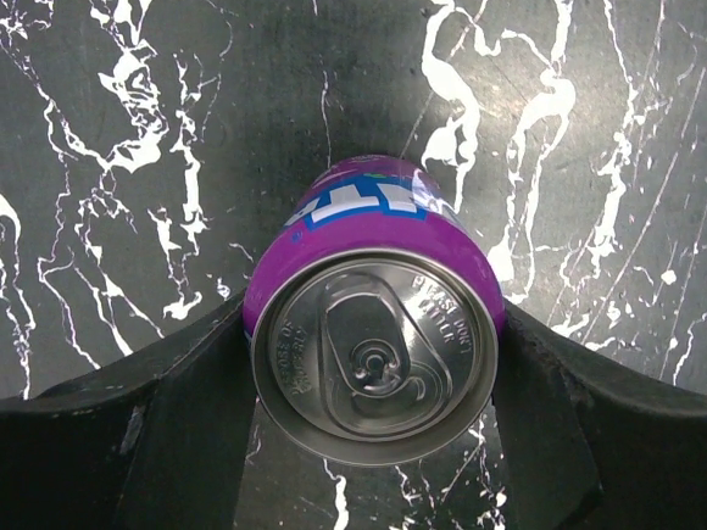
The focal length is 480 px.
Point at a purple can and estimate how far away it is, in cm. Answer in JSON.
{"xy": [374, 303], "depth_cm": 10.1}
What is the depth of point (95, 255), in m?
0.229
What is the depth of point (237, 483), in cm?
11.3
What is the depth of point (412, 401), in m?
0.109
